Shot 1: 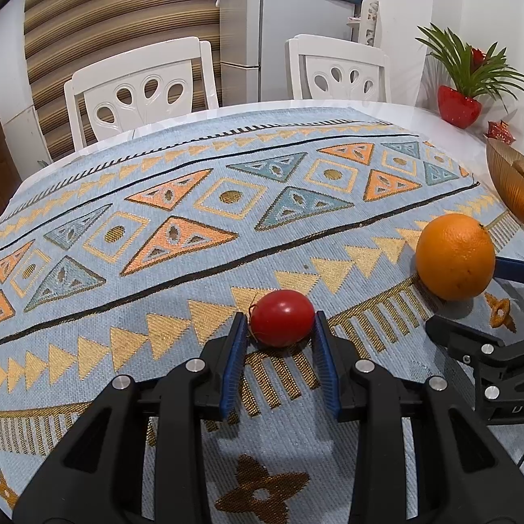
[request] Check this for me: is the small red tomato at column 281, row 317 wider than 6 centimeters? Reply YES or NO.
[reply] NO
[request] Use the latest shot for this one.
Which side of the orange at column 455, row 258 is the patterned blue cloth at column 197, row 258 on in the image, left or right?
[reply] left
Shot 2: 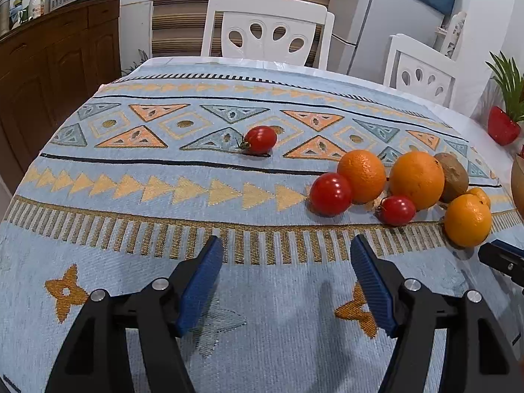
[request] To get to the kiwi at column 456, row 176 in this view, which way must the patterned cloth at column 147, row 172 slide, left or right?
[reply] right
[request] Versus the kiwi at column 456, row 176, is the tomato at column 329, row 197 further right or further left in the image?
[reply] left
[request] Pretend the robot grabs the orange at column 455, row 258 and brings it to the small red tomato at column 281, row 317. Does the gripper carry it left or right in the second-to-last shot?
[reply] left
